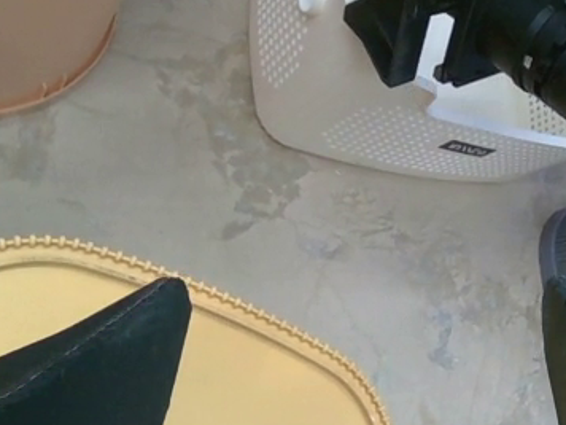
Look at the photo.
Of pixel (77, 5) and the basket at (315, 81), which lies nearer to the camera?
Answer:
Pixel (77, 5).
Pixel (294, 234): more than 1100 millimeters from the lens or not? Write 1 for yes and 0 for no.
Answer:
0
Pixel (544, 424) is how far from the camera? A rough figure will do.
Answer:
About 716 millimeters.
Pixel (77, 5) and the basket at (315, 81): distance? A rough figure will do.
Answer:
About 185 millimeters.
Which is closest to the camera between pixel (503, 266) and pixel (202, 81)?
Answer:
Pixel (202, 81).
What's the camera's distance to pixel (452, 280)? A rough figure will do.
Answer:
About 707 millimeters.
